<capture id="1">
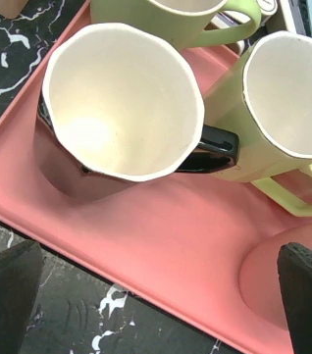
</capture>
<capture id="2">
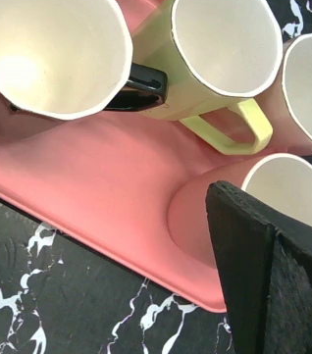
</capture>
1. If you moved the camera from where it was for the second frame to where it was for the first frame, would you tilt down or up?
up
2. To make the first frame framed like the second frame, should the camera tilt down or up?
down
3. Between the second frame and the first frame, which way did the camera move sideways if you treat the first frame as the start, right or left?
right
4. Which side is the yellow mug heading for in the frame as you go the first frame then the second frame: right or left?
left
